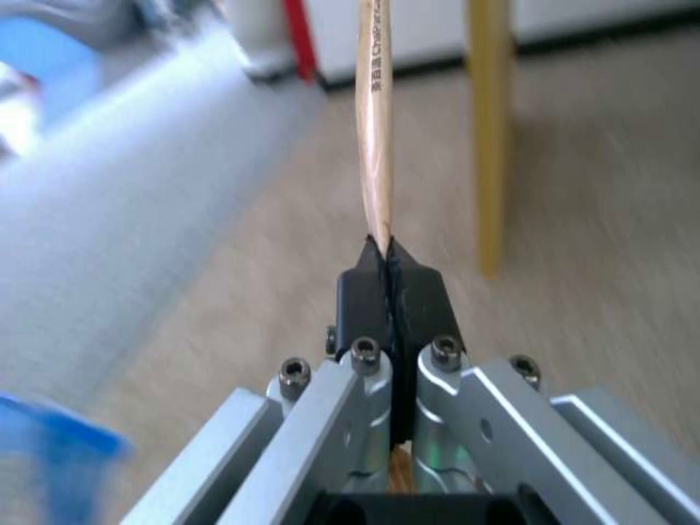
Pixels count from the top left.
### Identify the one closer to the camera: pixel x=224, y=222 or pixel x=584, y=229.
Pixel x=584, y=229 sits closer.

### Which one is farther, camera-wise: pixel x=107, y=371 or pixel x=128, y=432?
The more distant is pixel x=107, y=371.

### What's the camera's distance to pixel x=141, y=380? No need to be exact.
It's roughly 58 cm from the lens.

